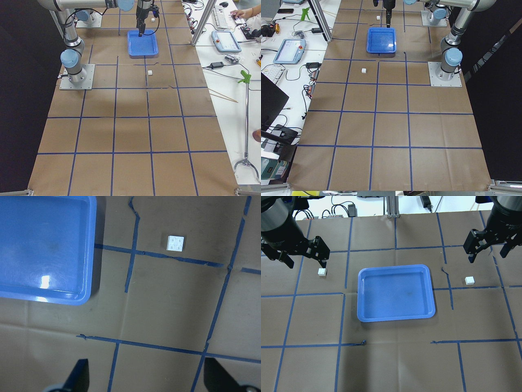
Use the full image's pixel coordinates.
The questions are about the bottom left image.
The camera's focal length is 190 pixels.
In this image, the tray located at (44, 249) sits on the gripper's left.
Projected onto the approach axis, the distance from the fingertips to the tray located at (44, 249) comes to 11.8 inches.
